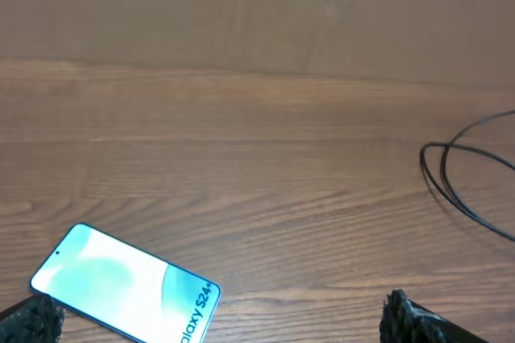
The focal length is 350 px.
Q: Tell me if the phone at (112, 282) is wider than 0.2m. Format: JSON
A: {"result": false}
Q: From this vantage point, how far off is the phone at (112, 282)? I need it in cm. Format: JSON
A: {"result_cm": 30.7}
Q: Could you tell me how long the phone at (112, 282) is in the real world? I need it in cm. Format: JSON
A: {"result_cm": 15.6}
